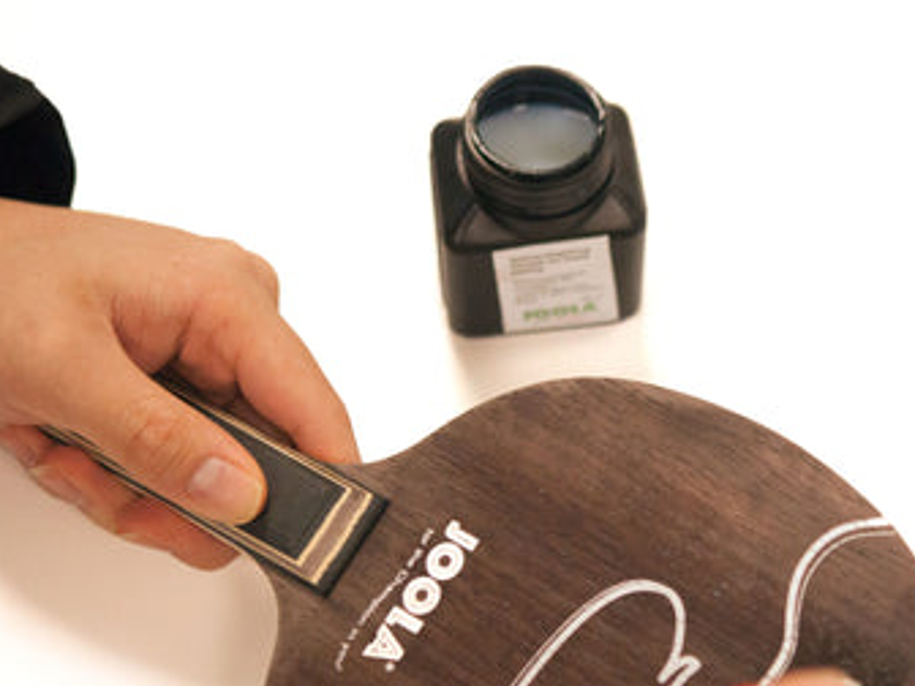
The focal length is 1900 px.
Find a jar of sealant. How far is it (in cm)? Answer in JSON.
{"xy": [537, 208], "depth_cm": 44.1}
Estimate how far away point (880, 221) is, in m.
0.499
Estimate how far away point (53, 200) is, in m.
0.496
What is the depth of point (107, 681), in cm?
47.6
